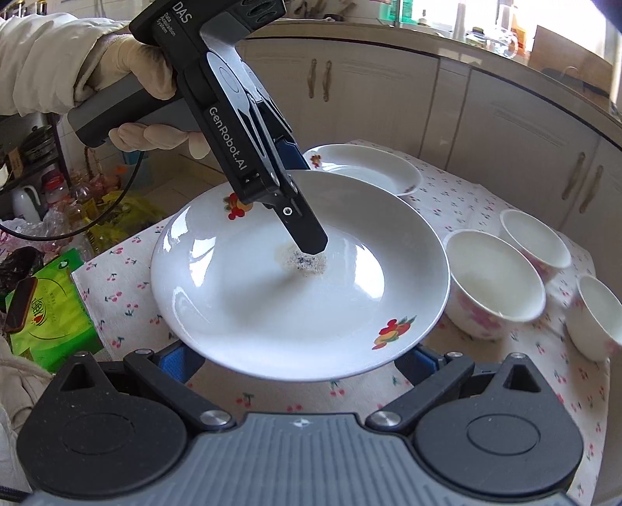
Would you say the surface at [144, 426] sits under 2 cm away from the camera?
no
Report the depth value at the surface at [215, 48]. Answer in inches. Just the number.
5.0
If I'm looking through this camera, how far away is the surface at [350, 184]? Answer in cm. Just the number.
20.5
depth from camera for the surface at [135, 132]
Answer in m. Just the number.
0.163
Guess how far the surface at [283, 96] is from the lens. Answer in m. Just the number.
0.917
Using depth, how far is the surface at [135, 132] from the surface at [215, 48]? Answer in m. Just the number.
0.082
